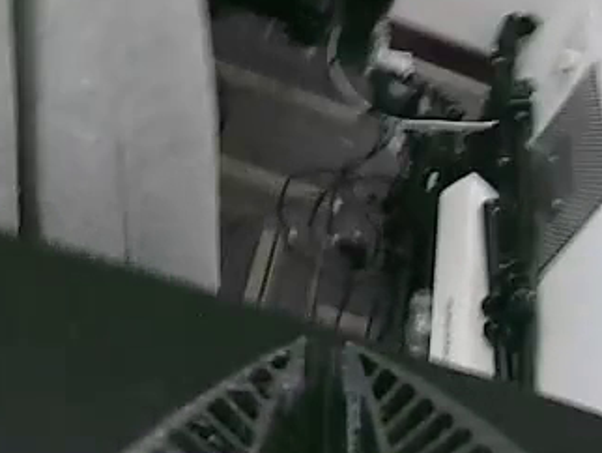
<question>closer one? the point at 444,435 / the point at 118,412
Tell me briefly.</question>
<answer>The point at 444,435 sits closer.</answer>
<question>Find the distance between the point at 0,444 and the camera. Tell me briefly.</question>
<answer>Its depth is about 318 millimeters.</answer>
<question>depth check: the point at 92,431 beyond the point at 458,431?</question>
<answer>yes</answer>
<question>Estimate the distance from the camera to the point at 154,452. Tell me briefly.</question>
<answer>Maybe 105 millimeters.</answer>
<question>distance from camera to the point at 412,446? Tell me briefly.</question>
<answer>Its depth is about 104 millimeters.</answer>
